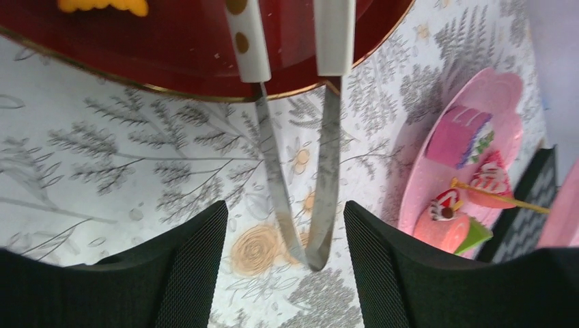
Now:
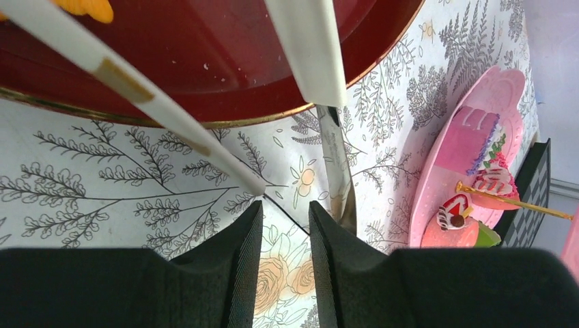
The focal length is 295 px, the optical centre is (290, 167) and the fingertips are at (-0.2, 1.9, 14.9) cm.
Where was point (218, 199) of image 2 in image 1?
[222, 168]
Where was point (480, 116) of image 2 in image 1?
[472, 114]
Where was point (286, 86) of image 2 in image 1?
[283, 73]
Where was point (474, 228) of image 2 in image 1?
[463, 221]
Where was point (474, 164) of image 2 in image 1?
[462, 158]
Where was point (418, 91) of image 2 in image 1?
[412, 88]
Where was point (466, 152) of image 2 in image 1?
[455, 147]
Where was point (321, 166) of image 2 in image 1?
[315, 148]
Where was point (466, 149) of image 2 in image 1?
[455, 144]
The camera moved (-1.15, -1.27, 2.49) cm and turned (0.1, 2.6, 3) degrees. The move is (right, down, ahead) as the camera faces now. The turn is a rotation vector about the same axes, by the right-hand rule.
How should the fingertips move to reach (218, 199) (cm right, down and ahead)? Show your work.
Match in image 1: (222, 168)
Lens distortion: small
With the camera's turn undone = (222, 168) rotated by (-0.1, -2.6, -3) degrees = (208, 172)
Parallax in y = 172 - 199 = -27 px
Pixels from centre = 172 - 167 = 5 px
Depth = (focal length × move down - pixels from centre × move ahead) / parallax = (295 × (-1.27) - 5 × 2.49) / (-27) = (-374.65 - 12.45) / (-27) = -387.1 / (-27) = 14.3 cm
Right of the camera = (x - centre x) × depth / focal length = (218 - 290) × 14.3 / 295 = -3.5 cm
Down from the camera = (y - centre y) × depth / focal length = (199 - 167) × 14.3 / 295 = 1.6 cm
From the fingertips = (right, down, depth) - fingertips = (-3.5, 1.6, 14.3) - (-0.2, 1.9, 14.9) = (-3.3, -0.3, -0.6) cm
Between the fingers? maybe
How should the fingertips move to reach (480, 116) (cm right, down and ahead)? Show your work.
Match in image 1: (472, 114)
Lens distortion: small
With the camera's turn undone = (472, 114) rotated by (-0.1, -2.6, -3) degrees = (451, 107)
Parallax in x = 451 - 480 = -29 px
Pixels from centre = 451 - 290 = 161 px
Depth = (focal length × move right - pixels from centre × move ahead) / parallax = (295 × (-1.15) - 161 × 2.49) / (-29) = (-339.25 - 400.89) / (-29) = -740.14 / (-29) = 25.5 cm
Right of the camera ≈ 16.6 cm
Down from the camera ≈ -4.4 cm
From the fingertips = (right, down, depth) - fingertips = (16.6, -4.4, 25.5) - (-0.2, 1.9, 14.9) = (16.8, -6.3, 10.6) cm
Between the fingers? no
